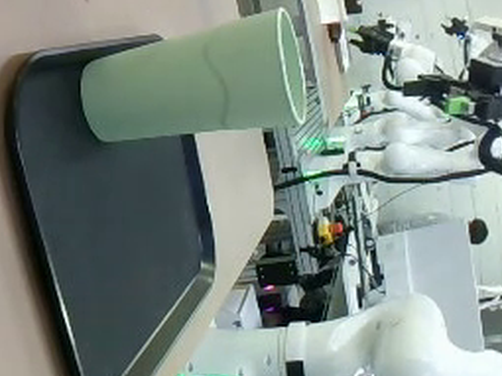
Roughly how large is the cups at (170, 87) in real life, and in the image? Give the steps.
True size ≈ 16.8 cm
Edge pixels: (81, 101), (301, 67)
Size in pixels = √((301 − 81)² + (101 − 67)²) = 223 px
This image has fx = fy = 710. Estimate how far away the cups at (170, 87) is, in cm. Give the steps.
Depth = focal length × true size / size in pixels = 710 × 16.8 / 223 = 53.5 cm
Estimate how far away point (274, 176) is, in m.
2.437
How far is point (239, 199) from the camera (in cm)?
94.5
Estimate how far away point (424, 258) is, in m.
2.636
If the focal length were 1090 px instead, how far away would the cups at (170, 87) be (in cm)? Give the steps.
Depth = focal length × true size / size in pixels = 1090 × 16.8 / 223 = 82.1 cm
